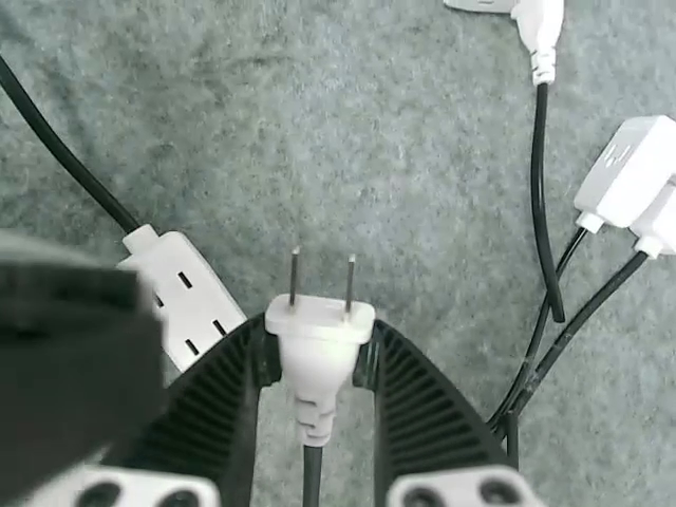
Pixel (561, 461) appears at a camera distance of 10 inches.
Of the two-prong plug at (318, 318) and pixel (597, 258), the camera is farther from pixel (597, 258).
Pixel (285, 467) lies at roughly 8 inches from the camera.
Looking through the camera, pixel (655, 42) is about 9 inches away.
